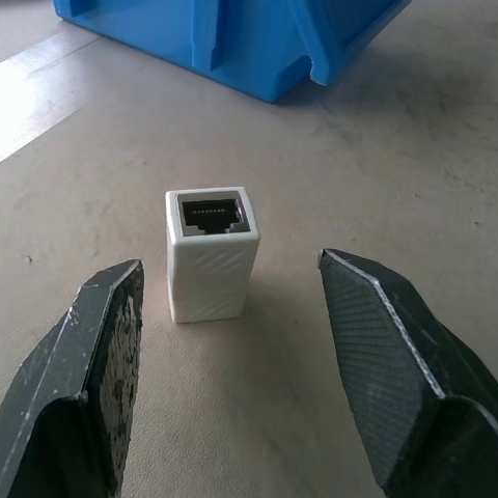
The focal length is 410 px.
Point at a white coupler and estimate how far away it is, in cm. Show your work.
Pixel: (212, 253)
Edge pixels: (167, 256), (255, 253)
Size in pixels = sqrt((255 - 167)^2 + (256 - 253)^2) = 88 px
Real size: about 2.1 cm
Distance from the camera = focal length * real size / size in pixels = 410 * 2.1 / 88 = 9.8 cm
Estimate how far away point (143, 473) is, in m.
0.09
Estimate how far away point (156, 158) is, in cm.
16.3
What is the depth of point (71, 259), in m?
0.13
